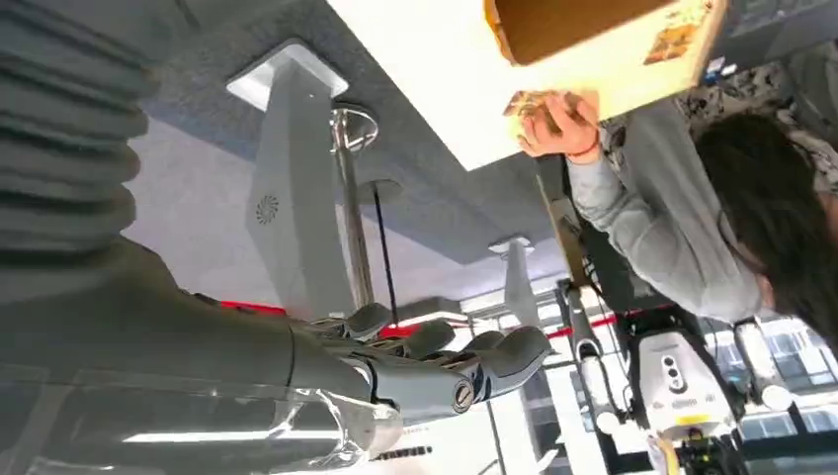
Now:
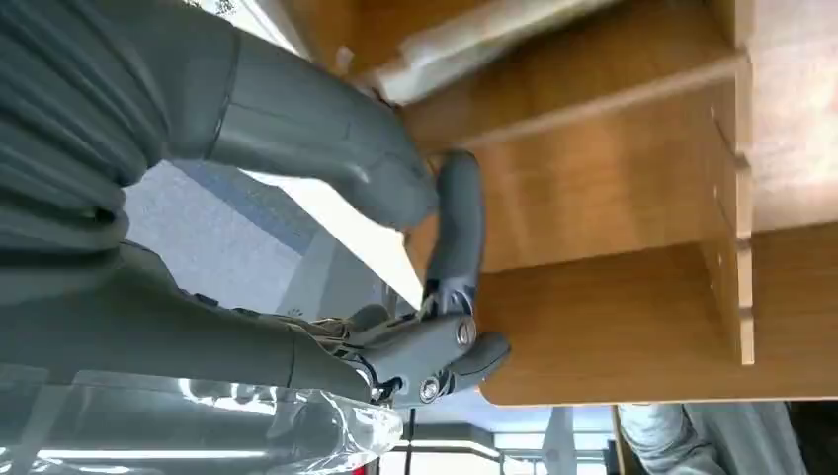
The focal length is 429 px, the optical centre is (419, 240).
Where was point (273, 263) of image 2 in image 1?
[221, 175]
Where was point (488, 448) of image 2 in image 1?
[457, 314]
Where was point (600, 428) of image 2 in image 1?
[550, 272]
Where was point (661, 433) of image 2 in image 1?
[605, 193]
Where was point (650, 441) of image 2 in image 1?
[598, 202]
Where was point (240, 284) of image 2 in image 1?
[192, 206]
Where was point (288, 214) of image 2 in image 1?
[226, 115]
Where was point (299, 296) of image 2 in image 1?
[269, 183]
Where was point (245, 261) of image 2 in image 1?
[192, 180]
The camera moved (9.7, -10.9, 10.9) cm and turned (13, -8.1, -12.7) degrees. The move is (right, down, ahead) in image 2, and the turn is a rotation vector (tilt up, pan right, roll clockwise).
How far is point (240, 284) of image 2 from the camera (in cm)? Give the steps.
Match in image 1: (192, 206)
Lens distortion: small
With the camera's turn undone = (192, 206) rotated by (-13, 8.1, 12.7) degrees = (267, 263)
Shift in x = 267 - 240 = 27 px
Pixels from centre = 267 - 419 = -152 px
Depth = (focal length · move right - pixels from centre · move ahead) / shift = (429 · 9.7 - (-152) · 10.9) / 27 = (4161.3 - (-1656.8)) / 27 = 5818.1 / 27 = 215.5 cm
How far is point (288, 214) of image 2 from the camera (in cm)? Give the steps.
Match in image 1: (226, 115)
Lens distortion: small
With the camera's turn undone = (226, 115) rotated by (-13, 8.1, 12.7) degrees = (320, 189)
Shift in x = 320 - 288 = 32 px
Pixels from centre = 320 - 419 = -99 px
Depth = (focal length · move right - pixels from centre · move ahead) / shift = (429 · 9.7 - (-99) · 10.9) / 32 = (4161.3 - (-1079.1)) / 32 = 5240.4 / 32 = 163.8 cm
